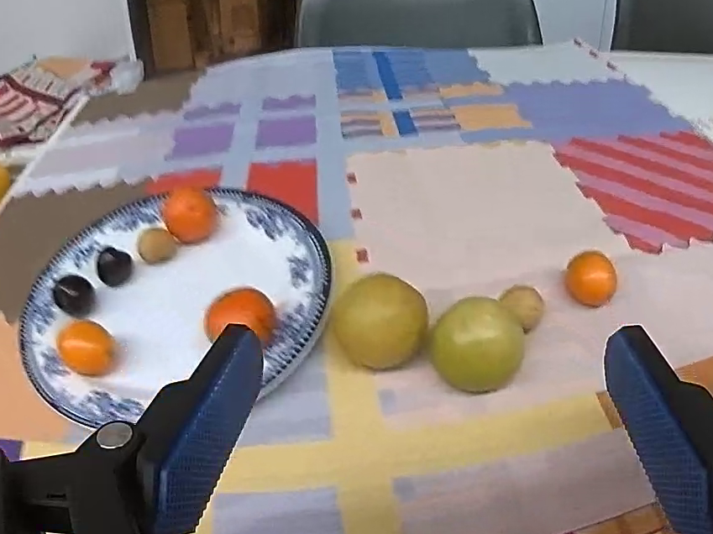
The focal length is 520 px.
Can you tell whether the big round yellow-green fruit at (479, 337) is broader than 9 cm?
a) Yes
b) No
b
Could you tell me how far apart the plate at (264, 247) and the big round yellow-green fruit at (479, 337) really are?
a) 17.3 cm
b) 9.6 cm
a
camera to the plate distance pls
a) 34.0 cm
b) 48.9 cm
a
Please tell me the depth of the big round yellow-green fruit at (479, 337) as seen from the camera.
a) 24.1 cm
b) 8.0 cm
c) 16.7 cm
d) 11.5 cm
a
